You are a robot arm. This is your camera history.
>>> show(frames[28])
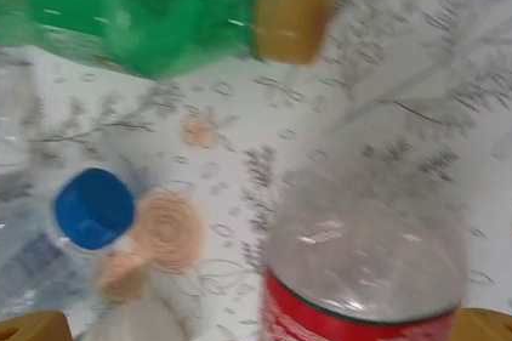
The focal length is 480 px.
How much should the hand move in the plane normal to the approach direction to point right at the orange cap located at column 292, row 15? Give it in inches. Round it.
0 inches right; 2 inches up.

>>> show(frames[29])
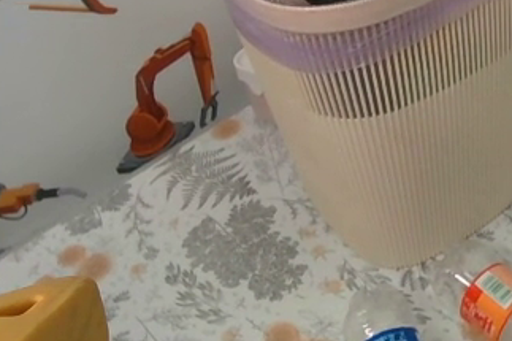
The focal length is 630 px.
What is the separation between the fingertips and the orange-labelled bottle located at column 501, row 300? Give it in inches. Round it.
About 17 inches.

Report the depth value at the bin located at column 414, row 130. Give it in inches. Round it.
About 19 inches.

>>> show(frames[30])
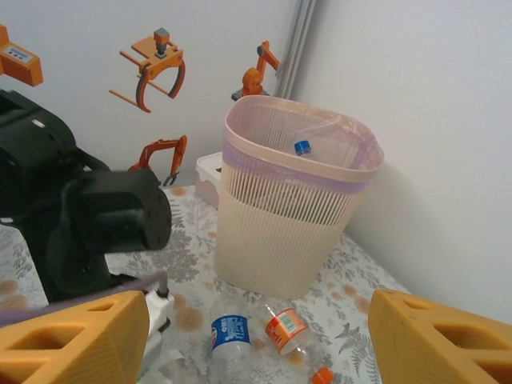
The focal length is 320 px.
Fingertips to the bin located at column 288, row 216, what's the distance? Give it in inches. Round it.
About 16 inches.

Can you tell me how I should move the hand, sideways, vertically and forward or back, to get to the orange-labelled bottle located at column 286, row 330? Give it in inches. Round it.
2 inches right; 13 inches down; 10 inches forward.

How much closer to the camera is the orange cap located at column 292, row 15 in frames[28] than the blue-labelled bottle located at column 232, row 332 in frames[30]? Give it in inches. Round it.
12 inches.

